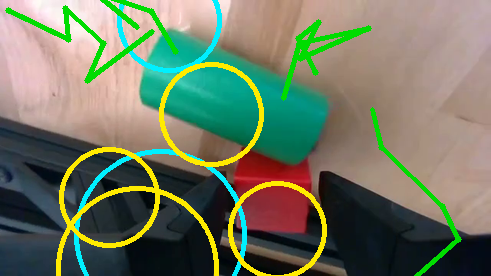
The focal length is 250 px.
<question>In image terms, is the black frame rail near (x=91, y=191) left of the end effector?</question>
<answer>yes</answer>
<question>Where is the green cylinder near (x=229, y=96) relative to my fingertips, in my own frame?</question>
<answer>1.6 cm to the left, 4.2 cm up and 1.9 cm back in the hand's frame.</answer>
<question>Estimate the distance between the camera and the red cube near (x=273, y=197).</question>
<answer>That's 9.6 cm.</answer>
